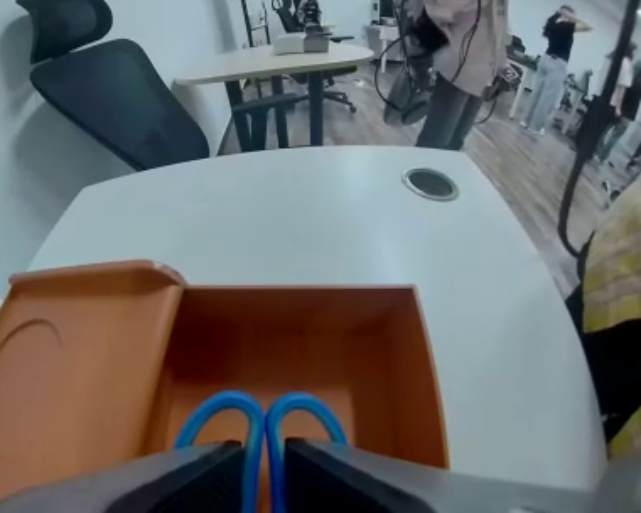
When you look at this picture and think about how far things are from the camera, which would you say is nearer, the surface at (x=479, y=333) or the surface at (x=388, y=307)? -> surface at (x=388, y=307)
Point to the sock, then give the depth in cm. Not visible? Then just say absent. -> absent
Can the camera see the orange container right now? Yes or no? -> Yes
